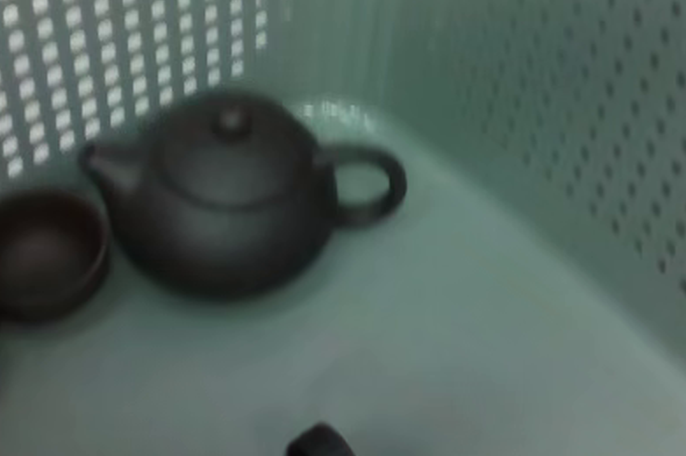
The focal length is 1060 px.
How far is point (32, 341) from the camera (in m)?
0.372
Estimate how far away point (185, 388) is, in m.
0.366
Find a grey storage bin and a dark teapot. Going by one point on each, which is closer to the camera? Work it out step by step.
Grey storage bin: at (621, 307), depth ≈ 39.9 cm
Dark teapot: at (223, 206), depth ≈ 35.5 cm
Compare the depths: 35.5 < 39.9
Closer: dark teapot
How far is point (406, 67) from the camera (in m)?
0.432
